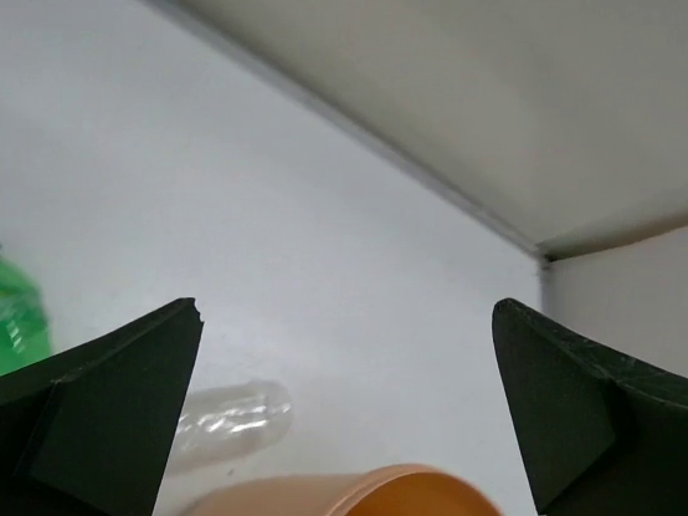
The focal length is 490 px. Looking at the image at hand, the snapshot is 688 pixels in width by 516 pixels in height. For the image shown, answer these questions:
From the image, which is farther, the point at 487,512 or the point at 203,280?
the point at 203,280

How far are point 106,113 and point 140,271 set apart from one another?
176 millimetres

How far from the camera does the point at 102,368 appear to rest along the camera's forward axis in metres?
0.10

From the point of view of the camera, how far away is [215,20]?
2.174 feet

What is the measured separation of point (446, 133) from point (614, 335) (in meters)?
0.49

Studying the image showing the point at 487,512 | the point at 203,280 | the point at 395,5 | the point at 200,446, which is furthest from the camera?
the point at 395,5

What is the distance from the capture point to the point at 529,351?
0.381 ft

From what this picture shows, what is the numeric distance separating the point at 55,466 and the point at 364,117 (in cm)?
74.4

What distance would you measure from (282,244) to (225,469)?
0.854 feet

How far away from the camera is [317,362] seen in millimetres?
585

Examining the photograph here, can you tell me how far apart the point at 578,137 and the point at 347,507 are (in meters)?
0.68

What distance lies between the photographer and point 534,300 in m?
0.93

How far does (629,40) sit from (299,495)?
25.07 inches

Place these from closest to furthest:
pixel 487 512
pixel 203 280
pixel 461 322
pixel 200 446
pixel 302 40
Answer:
pixel 487 512 < pixel 200 446 < pixel 203 280 < pixel 302 40 < pixel 461 322

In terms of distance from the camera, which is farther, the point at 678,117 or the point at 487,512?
the point at 678,117

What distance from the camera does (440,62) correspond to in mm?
664

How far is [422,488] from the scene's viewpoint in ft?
1.17

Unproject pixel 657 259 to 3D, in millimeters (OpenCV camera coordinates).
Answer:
(590, 2, 883)

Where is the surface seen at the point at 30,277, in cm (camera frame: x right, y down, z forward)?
(-27.5, 1.7, 43.3)

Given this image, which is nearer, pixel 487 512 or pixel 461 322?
pixel 487 512

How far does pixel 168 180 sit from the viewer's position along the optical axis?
1.778ft

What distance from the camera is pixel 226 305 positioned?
53.9cm

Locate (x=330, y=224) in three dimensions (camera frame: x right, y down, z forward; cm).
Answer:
(-1.7, -4.6, 66.7)
